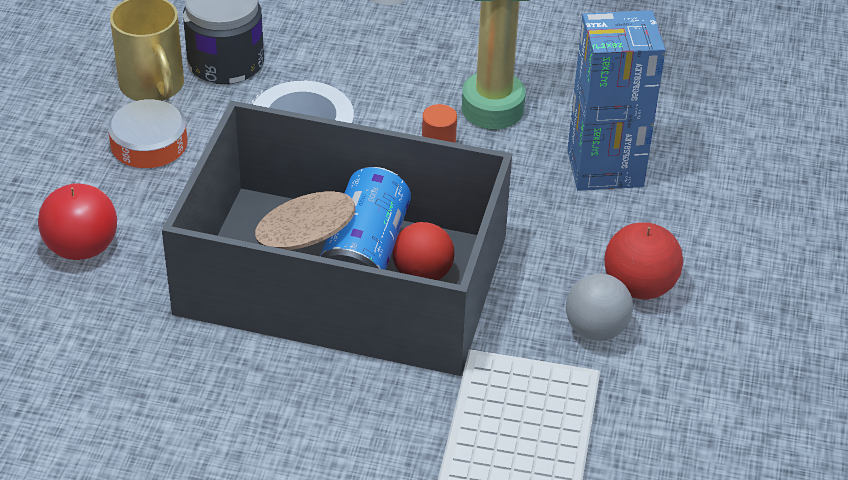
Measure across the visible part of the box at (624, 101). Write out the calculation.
Actual size: about 9.3 cm
Edges: (573, 95), (656, 105)
Size in pixels = sqrt((656 - 573)^2 + (105 - 95)^2) = 84 px
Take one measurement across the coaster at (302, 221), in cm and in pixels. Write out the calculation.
Actual size: about 10.3 cm
Edges: (256, 237), (354, 204)
Size in pixels = sqrt((354 - 256)^2 + (237 - 204)^2) = 103 px
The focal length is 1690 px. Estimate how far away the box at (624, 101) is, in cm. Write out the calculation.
Depth = focal length * actual size / size in pixels = 1690 * 9.3 / 84 = 187.1 cm
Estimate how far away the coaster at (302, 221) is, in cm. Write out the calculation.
Depth = focal length * actual size / size in pixels = 1690 * 10.3 / 103 = 169.0 cm
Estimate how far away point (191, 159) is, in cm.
186.5
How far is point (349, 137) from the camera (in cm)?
173.6
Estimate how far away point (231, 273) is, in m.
1.632
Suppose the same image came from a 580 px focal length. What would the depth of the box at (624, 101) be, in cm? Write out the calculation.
Depth = focal length * actual size / size in pixels = 580 * 9.3 / 84 = 64.2 cm
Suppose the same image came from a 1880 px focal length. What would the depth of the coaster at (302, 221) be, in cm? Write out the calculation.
Depth = focal length * actual size / size in pixels = 1880 * 10.3 / 103 = 188.0 cm
